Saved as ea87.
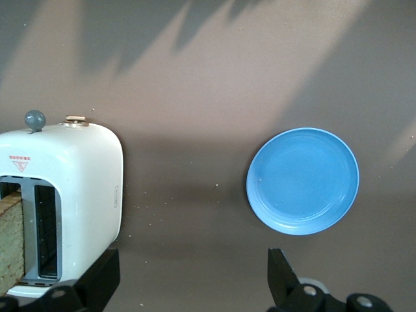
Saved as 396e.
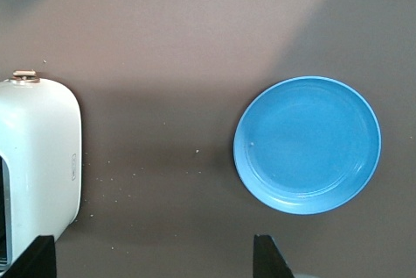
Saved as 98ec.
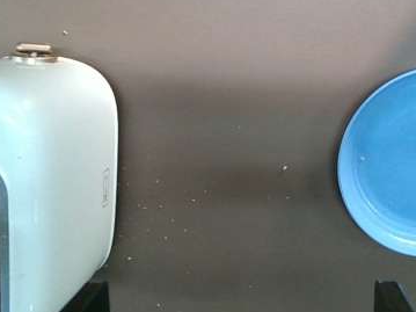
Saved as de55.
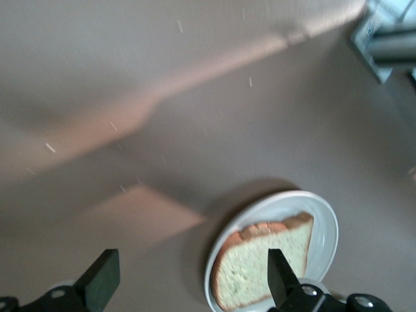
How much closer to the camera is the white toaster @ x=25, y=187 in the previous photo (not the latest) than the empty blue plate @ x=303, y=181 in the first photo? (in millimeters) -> 159
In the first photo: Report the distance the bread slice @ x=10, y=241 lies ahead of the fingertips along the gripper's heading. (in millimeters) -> 126
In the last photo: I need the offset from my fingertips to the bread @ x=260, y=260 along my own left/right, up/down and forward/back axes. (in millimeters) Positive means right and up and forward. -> [74, -82, 150]
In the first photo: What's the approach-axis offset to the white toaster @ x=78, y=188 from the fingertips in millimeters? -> 146
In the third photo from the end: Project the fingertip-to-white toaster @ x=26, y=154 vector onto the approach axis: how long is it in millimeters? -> 191
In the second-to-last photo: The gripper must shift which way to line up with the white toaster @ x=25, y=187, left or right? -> left
